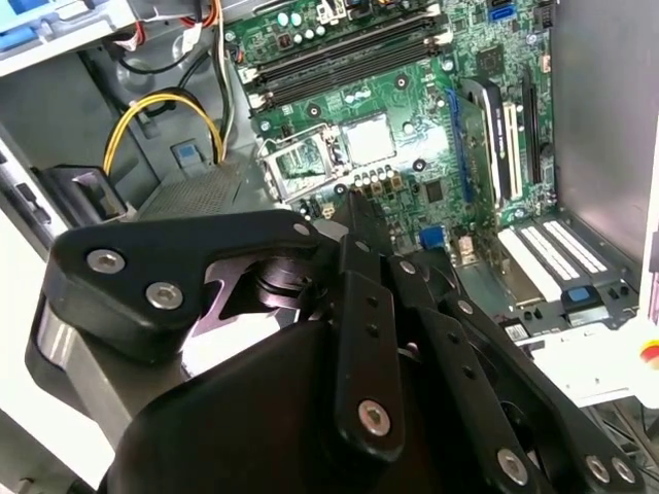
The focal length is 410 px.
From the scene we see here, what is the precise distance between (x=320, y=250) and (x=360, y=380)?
5.4 centimetres

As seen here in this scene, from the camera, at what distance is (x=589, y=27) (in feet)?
0.871

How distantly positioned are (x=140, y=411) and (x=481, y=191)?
0.313 meters

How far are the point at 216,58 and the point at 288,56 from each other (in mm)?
56

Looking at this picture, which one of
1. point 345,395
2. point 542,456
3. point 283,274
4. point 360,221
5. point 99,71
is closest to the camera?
point 345,395

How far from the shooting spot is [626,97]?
0.813 feet

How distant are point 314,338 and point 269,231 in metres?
0.035

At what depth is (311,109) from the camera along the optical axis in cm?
34.0

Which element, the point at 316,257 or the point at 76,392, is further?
the point at 316,257

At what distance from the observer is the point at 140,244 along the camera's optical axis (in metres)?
0.082

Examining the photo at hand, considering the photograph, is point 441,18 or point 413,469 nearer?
point 413,469

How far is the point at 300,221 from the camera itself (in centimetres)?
12.0

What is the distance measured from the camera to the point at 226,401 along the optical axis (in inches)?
2.51

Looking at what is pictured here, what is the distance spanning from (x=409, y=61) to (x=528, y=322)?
220 millimetres

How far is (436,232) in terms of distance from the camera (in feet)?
1.322

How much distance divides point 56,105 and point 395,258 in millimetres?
306

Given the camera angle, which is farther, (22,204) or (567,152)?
(567,152)

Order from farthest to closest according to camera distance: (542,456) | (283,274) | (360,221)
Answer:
(360,221)
(283,274)
(542,456)

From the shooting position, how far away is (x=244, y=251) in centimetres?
9.7

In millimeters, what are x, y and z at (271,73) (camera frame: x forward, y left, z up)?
(316, 45, 133)

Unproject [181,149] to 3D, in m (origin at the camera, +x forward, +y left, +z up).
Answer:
(0.361, 0.131, 0.085)

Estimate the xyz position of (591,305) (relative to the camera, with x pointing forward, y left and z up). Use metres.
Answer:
(0.283, -0.184, -0.042)

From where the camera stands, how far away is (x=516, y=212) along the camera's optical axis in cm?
39.6
